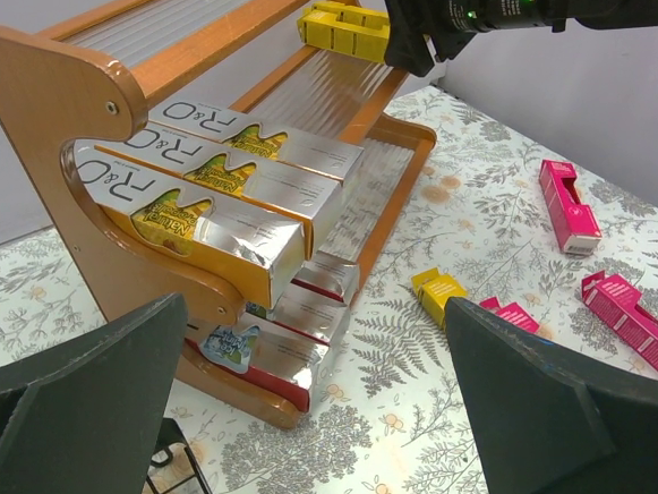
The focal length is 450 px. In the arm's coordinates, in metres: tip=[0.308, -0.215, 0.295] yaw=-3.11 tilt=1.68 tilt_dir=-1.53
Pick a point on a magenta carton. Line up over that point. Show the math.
Magenta carton: pixel (611, 298)
Spot straight below the gripper: below the picture
Gap right in the picture ~ 0.322 m
Gap up in the picture ~ 0.210 m
Picture right, in the arm's axes = (cos(yaw), sin(yaw)) = (cos(-3.11), sin(-3.11)) = (-1.000, -0.032)
Picture up, in the arm's axes = (-sin(yaw), cos(yaw)) = (0.032, -1.000)
Move = gap right * picture right + gap up * picture up = 0.322 * (-1.000, -0.032) + 0.210 * (0.032, -1.000) = (-0.315, -0.220) m
New position = tip + move = (0.308, -0.215) + (-0.315, -0.220) = (-0.007, -0.435) m
Distance to move = sqrt((-0.315)**2 + (-0.220)**2) = 0.384 m
Lined up already (within 0.02 m)? 0.384 >= 0.02, so no
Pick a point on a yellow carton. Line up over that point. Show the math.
Yellow carton: pixel (434, 287)
Spot straight below the gripper: below the picture
Gap right in the picture ~ 0.133 m
Gap up in the picture ~ 0.218 m
Picture right, in the arm's axes = (cos(yaw), sin(yaw)) = (cos(-3.11), sin(-3.11)) = (-1.000, -0.032)
Picture up, in the arm's axes = (-sin(yaw), cos(yaw)) = (0.032, -1.000)
Move = gap right * picture right + gap up * picture up = 0.133 * (-1.000, -0.032) + 0.218 * (0.032, -1.000) = (-0.126, -0.222) m
New position = tip + move = (0.308, -0.215) + (-0.126, -0.222) = (0.182, -0.437) m
Distance to move = sqrt((-0.126)**2 + (-0.222)**2) = 0.255 m
Lined up already (within 0.02 m)? 0.255 >= 0.02, so no
